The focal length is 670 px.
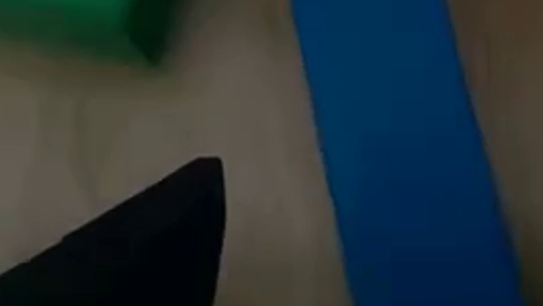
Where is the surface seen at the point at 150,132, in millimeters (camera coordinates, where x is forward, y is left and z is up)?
(145, 25, 5)

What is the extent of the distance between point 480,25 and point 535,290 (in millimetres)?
57

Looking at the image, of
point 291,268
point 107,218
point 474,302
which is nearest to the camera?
point 107,218

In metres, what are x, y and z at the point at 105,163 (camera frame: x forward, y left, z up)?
(0.144, 0.034, -0.002)

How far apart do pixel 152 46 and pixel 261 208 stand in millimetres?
40

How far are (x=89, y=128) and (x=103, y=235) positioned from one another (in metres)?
0.069

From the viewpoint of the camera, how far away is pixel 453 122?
12.2 centimetres

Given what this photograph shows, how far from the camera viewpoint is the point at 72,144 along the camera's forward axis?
0.145 meters

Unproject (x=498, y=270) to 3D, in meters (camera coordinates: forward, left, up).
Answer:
(0.117, -0.040, -0.020)

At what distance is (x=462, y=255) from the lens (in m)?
0.118

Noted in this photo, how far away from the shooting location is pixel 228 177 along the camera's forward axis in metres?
0.141

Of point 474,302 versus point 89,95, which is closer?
point 474,302

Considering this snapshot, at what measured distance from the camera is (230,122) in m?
0.143

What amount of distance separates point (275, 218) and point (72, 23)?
0.055m

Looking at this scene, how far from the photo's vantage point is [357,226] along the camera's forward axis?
121 millimetres

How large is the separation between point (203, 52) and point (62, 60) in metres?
0.031

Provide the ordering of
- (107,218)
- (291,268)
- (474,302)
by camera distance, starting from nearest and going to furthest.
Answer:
1. (107,218)
2. (474,302)
3. (291,268)

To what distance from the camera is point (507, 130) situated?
13.9 centimetres

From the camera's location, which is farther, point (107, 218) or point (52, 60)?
point (52, 60)

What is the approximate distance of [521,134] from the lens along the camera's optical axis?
0.138m

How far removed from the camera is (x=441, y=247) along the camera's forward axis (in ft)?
0.390

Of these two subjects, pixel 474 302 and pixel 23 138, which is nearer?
pixel 474 302

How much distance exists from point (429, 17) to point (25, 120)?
88mm
